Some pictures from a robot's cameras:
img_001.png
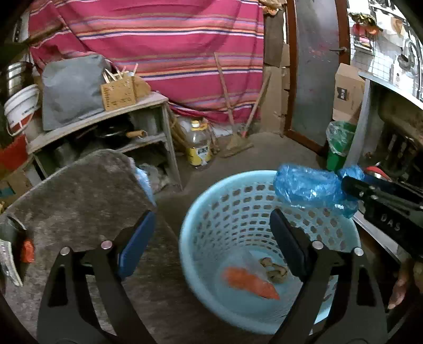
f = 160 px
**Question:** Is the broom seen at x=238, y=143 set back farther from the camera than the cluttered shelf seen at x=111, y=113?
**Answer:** Yes.

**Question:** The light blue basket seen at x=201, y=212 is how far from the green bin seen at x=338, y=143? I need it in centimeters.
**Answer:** 88.6 cm.

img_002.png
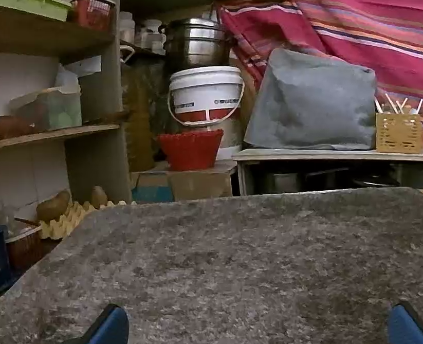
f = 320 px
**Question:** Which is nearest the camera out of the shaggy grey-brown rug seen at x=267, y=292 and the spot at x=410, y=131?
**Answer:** The shaggy grey-brown rug seen at x=267, y=292.

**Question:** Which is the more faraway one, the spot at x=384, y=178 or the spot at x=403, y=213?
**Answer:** The spot at x=384, y=178.

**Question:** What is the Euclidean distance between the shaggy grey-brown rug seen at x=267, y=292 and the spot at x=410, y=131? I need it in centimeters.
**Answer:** 86.6 cm.

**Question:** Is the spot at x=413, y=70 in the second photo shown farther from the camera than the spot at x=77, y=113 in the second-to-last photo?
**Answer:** Yes.

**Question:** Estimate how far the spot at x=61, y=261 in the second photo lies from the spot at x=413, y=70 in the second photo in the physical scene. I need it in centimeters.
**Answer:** 141.4 cm.

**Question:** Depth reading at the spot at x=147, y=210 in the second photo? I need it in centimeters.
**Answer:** 63.5 cm.

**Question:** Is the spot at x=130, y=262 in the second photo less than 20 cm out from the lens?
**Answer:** No.

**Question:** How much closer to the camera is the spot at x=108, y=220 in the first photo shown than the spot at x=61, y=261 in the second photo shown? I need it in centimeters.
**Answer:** 22.8 cm.

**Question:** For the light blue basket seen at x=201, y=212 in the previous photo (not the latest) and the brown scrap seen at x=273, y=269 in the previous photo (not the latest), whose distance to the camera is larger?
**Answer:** The brown scrap.

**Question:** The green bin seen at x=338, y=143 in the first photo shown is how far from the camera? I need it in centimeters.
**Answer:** 69.3 cm.

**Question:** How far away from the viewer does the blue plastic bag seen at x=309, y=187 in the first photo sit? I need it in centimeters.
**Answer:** 14.1 cm.

